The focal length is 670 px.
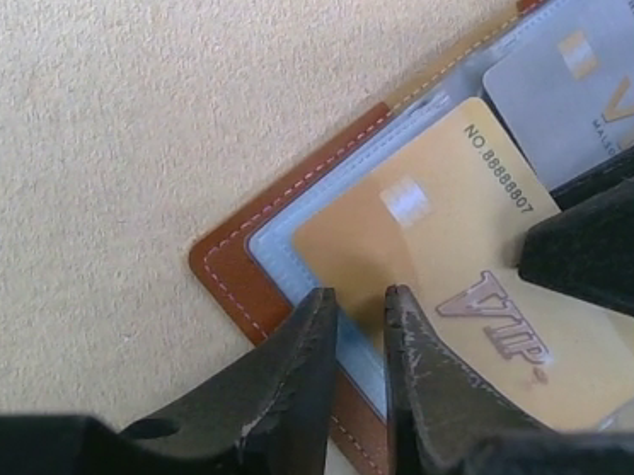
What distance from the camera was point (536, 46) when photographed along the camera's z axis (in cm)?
15.4

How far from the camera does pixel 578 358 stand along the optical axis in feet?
0.52

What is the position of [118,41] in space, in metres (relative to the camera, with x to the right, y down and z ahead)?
(-0.041, -0.041, 0.139)

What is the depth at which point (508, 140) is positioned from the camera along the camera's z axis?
14.5 cm

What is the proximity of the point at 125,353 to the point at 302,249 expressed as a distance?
1.71 inches

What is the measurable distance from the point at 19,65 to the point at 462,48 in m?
0.10

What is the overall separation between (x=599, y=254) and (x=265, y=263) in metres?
0.07

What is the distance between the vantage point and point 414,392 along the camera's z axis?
0.09 metres

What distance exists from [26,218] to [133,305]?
2.8cm

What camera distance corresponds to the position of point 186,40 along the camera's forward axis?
14.3cm

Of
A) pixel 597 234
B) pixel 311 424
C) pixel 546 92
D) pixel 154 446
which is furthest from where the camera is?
pixel 546 92

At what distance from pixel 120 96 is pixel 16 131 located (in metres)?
0.02

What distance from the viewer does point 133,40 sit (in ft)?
0.46

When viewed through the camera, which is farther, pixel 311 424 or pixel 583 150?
pixel 583 150

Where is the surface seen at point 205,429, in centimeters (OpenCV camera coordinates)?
(-1.2, 2.1, 7.5)

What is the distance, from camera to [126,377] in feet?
0.49

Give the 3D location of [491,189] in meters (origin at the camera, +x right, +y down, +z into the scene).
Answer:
(0.040, -0.011, 0.147)

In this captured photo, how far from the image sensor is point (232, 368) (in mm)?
99

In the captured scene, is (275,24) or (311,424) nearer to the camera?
(311,424)

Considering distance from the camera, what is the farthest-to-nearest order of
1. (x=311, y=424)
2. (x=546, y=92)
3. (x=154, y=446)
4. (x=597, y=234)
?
(x=546, y=92) → (x=597, y=234) → (x=311, y=424) → (x=154, y=446)

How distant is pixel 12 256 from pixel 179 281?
33 mm

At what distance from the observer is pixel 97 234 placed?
14.4cm

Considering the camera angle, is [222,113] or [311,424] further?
[222,113]
